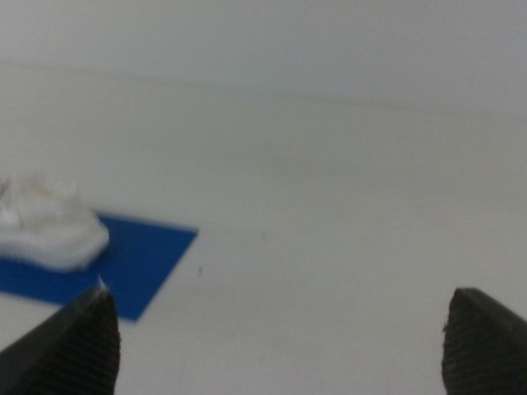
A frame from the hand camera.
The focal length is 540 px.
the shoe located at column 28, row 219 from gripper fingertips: 0.30 m.
